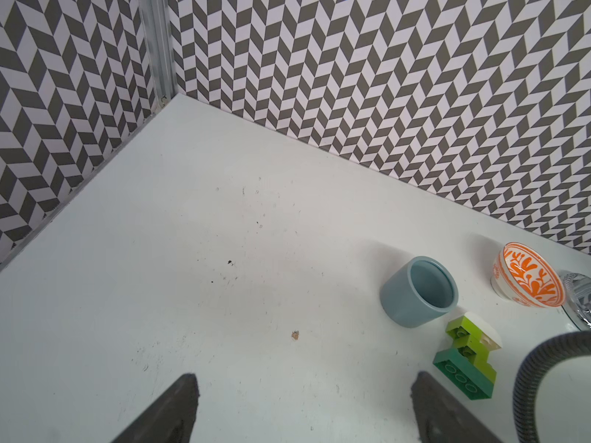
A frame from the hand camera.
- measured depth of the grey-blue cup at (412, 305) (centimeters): 32.1
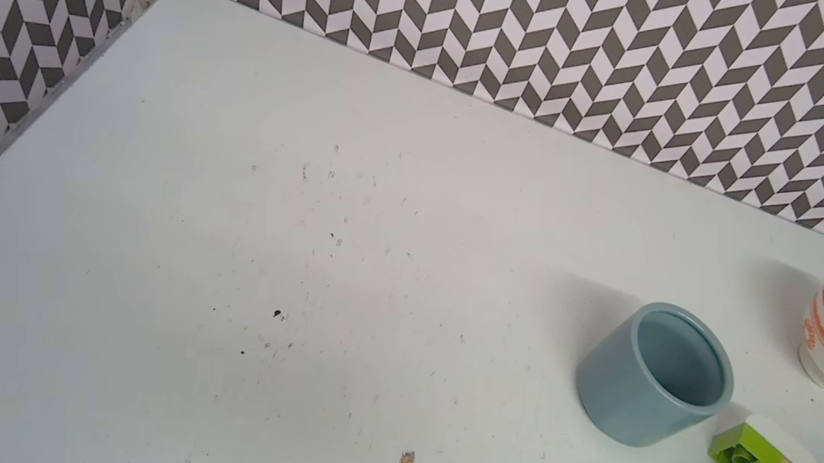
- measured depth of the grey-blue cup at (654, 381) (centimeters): 31.6
